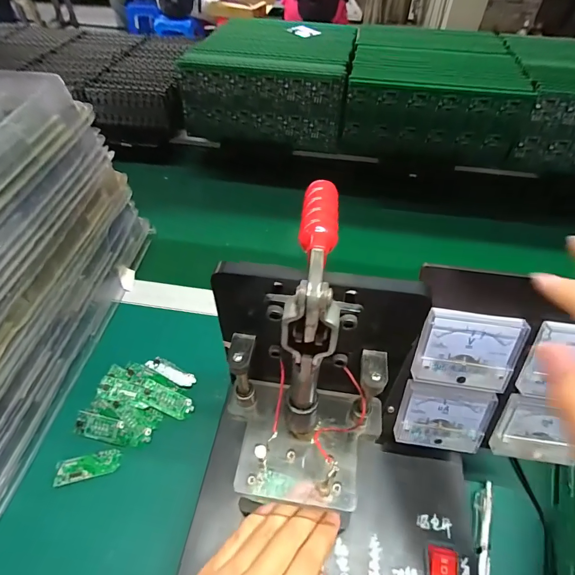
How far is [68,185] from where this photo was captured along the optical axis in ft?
1.275

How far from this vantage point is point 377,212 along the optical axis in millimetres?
806

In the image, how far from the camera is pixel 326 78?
25.16 inches

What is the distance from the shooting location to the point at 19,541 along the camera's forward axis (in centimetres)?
33.3

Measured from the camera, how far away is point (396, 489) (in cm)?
40.7

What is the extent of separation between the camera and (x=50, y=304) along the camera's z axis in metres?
0.386

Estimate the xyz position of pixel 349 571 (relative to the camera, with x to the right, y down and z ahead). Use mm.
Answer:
(45, 206, 267)

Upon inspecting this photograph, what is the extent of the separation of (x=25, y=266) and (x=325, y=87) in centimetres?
54.5

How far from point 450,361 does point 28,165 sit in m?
0.395

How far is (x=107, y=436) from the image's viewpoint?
1.236ft

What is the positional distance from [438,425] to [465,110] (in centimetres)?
55.3

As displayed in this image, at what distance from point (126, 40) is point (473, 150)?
34.07 inches

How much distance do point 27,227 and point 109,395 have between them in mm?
185

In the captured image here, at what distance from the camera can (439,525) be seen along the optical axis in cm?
28.5

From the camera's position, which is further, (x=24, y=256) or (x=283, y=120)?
(x=283, y=120)

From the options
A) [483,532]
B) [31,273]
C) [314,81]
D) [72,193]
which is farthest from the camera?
[314,81]

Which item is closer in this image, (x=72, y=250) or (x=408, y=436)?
(x=408, y=436)

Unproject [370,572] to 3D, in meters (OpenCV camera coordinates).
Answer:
(0.060, 0.206, 0.266)

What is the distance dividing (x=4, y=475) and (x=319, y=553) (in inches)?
11.92

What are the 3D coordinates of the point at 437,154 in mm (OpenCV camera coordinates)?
(280, -248, 689)

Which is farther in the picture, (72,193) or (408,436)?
(72,193)

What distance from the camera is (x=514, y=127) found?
64.4cm

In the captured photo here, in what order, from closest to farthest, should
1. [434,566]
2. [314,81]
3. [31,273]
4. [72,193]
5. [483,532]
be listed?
[434,566], [483,532], [31,273], [72,193], [314,81]
